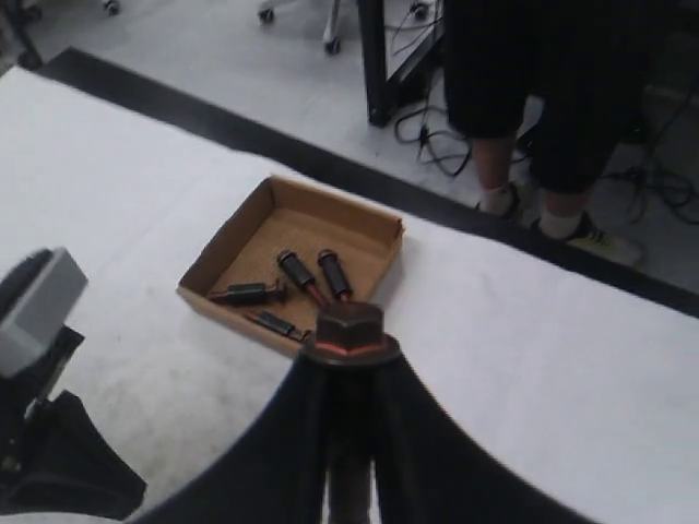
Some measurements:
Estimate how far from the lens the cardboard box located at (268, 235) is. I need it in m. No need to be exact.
roughly 0.56 metres
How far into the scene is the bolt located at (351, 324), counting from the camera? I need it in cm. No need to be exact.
roughly 11 centimetres
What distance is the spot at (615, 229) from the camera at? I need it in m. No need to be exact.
roughly 1.35 metres
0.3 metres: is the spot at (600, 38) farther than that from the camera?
yes
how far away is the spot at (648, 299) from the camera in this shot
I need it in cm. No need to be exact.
roughly 47 centimetres
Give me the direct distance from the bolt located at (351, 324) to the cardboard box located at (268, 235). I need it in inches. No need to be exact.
roughly 18 inches
